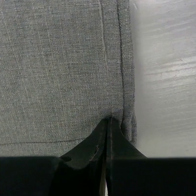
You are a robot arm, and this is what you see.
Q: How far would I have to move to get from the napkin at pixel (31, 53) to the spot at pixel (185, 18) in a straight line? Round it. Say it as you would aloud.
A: Ten centimetres
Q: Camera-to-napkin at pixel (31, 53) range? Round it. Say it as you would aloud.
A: Thirteen centimetres
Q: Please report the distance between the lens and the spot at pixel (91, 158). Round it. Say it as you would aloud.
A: Eight centimetres
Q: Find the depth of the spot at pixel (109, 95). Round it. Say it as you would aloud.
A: Fourteen centimetres
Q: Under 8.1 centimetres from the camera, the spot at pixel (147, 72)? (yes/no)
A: No
